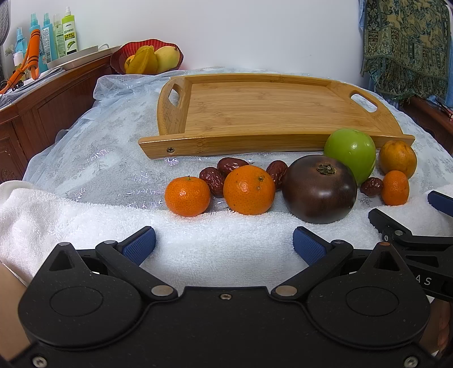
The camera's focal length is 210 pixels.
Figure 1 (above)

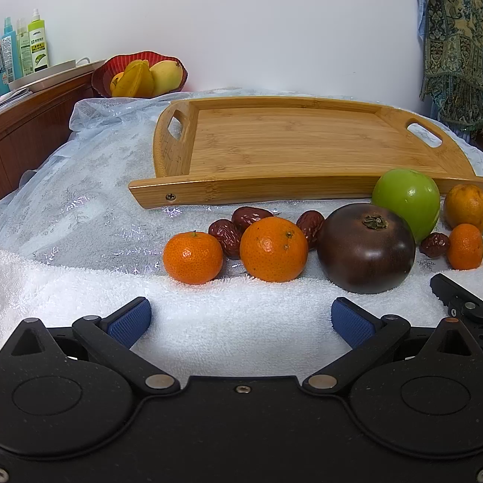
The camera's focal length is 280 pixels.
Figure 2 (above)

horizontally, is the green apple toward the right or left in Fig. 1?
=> Right
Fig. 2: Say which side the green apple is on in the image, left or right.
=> Right
